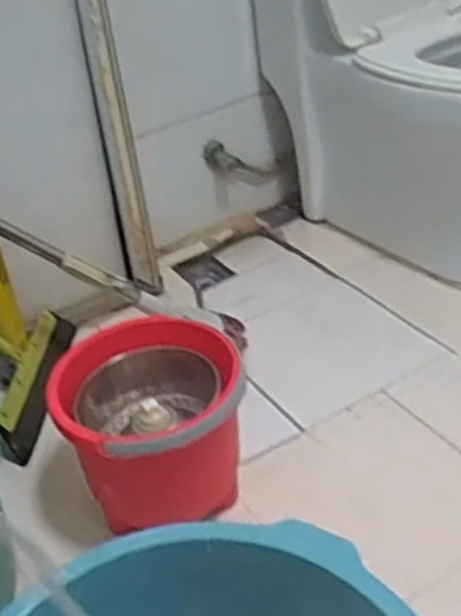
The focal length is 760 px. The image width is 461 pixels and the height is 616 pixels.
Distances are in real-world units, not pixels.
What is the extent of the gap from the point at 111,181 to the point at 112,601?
2.484 feet

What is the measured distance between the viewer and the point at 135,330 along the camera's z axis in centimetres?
102.7

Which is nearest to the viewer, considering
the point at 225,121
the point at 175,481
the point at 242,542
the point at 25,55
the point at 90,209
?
the point at 242,542

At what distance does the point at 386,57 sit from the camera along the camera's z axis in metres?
1.256

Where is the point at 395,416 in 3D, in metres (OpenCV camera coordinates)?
(0.245, 0.160, 1.170)

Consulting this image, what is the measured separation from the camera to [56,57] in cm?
111.7

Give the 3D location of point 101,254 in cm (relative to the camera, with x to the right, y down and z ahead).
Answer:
(-22.6, -9.6, 131.8)

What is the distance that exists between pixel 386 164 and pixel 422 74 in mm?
192

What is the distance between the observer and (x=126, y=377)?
1.022 meters

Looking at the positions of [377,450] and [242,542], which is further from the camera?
[377,450]

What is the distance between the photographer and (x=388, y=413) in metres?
1.173

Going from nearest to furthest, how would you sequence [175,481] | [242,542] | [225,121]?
[242,542], [175,481], [225,121]

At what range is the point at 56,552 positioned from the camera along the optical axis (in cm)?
100.6

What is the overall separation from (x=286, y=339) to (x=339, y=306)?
0.382 feet

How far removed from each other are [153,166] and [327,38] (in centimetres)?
44.3

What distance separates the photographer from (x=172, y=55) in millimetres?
1541

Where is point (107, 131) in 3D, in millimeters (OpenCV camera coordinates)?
(-202, -289, 1217)

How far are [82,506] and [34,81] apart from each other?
62.6 centimetres

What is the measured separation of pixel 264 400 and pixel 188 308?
0.263 metres

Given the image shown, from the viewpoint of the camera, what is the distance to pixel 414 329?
130.9 centimetres

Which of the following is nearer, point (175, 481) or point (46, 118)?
point (175, 481)

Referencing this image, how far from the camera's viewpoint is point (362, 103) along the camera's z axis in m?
1.240

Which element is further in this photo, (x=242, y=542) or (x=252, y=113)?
(x=252, y=113)
